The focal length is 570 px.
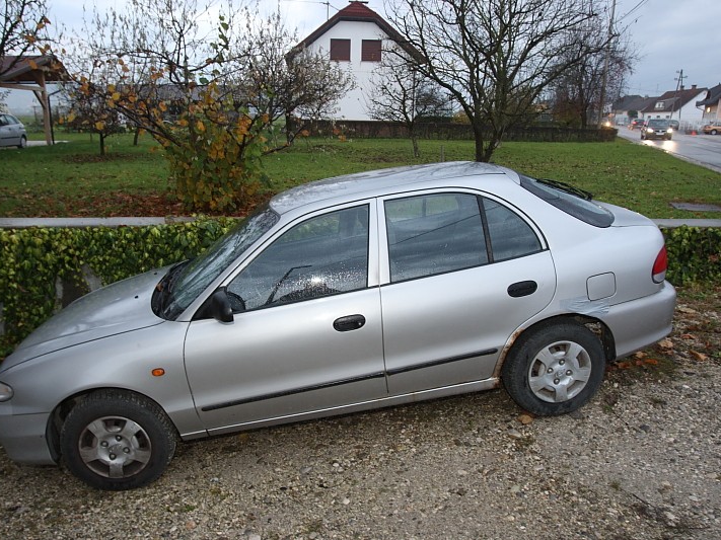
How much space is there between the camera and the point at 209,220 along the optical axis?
5595mm

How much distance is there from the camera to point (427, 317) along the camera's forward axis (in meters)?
3.38

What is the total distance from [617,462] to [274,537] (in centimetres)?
201

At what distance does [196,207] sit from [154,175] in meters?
6.30

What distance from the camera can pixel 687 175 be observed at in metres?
15.0

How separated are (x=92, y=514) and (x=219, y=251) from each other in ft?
5.65

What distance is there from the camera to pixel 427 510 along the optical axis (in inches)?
120

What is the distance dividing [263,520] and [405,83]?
22.9 metres

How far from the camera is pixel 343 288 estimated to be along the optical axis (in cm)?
336

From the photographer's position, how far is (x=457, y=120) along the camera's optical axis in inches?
1294

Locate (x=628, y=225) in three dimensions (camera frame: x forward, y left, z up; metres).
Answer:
(3.87, -1.80, 0.30)

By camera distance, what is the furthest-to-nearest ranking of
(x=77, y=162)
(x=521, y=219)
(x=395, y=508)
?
(x=77, y=162) → (x=521, y=219) → (x=395, y=508)

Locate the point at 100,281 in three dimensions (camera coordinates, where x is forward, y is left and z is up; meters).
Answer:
(5.26, 2.43, -0.10)

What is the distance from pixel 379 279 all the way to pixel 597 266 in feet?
4.58

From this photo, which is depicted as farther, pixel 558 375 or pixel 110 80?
pixel 110 80

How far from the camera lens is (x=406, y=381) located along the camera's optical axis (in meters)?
3.48

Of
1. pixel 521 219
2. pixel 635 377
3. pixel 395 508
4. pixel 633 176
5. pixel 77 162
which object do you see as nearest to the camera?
pixel 395 508

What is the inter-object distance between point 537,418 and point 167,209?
6871 mm

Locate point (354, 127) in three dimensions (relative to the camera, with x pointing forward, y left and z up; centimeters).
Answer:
(3177, 35, 799)

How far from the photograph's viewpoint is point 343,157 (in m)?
20.0

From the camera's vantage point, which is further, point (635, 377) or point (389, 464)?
point (635, 377)

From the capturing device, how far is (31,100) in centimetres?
3187

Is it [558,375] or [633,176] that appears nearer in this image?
[558,375]
